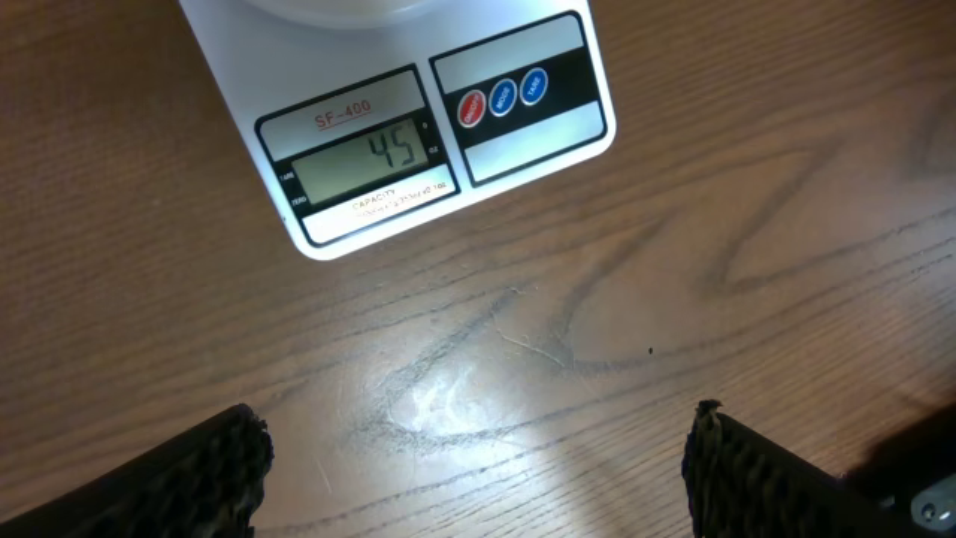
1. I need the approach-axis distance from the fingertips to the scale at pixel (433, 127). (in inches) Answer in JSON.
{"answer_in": 5.3}
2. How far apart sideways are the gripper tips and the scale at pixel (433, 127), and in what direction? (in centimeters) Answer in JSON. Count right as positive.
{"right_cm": -1.9}
